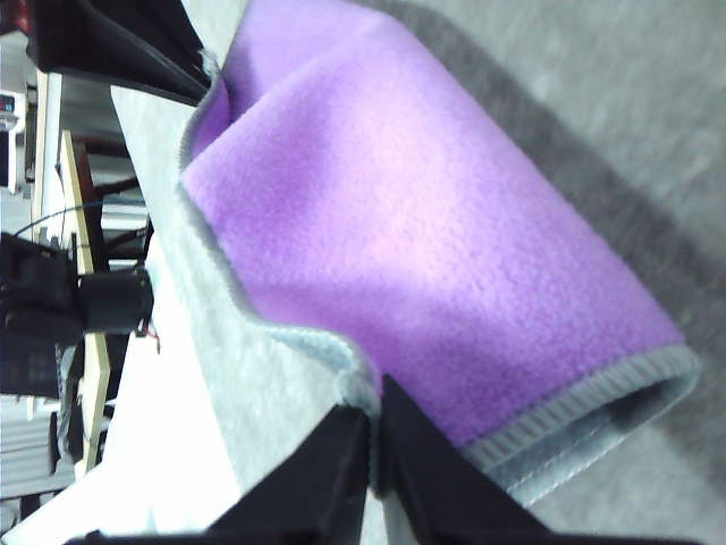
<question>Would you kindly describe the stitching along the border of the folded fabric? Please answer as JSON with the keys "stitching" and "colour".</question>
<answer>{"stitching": "closely spaced overlock stitches", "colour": "grey"}</answer>
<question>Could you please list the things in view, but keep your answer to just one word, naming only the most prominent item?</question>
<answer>Cloth</answer>
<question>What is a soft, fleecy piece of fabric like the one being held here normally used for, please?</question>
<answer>Wiping and cleaning surfaces</answer>
<question>Out of the purple clothes at (x=420, y=228) and point (x=564, y=474), which one is the farther away?</question>
<answer>Checking the purple clothes at (x=420, y=228) against point (x=564, y=474), the farther from the camera turns out to be the purple clothes at (x=420, y=228).</answer>
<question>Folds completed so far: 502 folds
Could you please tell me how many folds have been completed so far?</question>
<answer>502 folds</answer>
